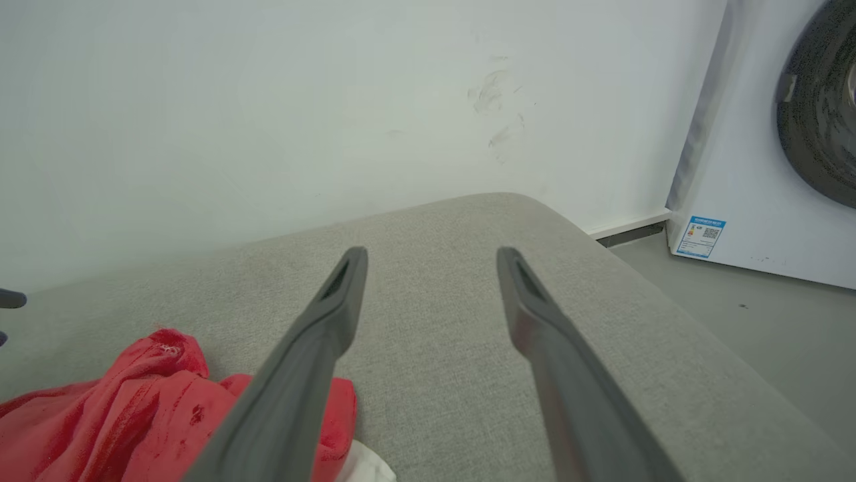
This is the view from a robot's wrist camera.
Tell me if the blue label at pixel [705, 228] would slide into a 100 mm opening without touching the sides. Write 1 for yes and 0 for no.
1
I'd like the distance from the camera to the blue label at pixel [705, 228].
Depth: 732 mm.
